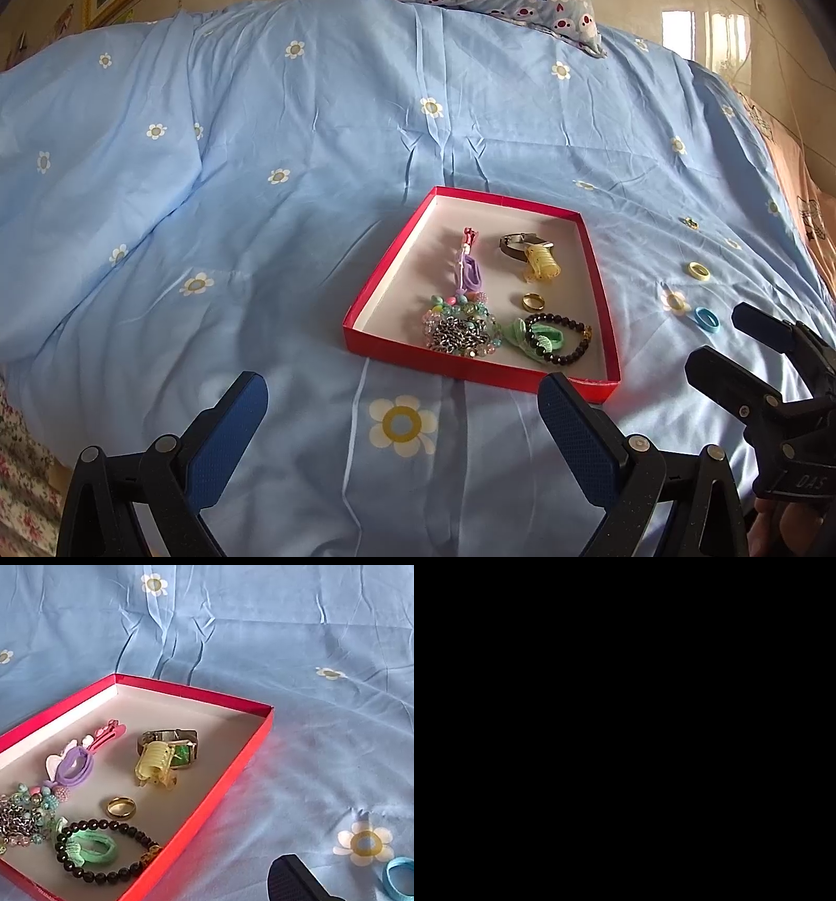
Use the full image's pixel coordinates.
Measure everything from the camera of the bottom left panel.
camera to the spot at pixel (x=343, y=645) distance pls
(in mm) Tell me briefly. It's roughly 540 millimeters from the lens.
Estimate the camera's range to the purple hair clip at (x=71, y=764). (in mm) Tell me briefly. It's about 319 millimeters away.
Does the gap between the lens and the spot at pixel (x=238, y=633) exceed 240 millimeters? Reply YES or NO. YES
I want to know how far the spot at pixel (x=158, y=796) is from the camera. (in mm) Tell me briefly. Maybe 297 millimeters.
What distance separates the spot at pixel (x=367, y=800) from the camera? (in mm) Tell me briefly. Its depth is about 288 millimeters.
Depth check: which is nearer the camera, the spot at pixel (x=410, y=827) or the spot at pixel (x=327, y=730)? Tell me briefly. The spot at pixel (x=410, y=827) is closer.
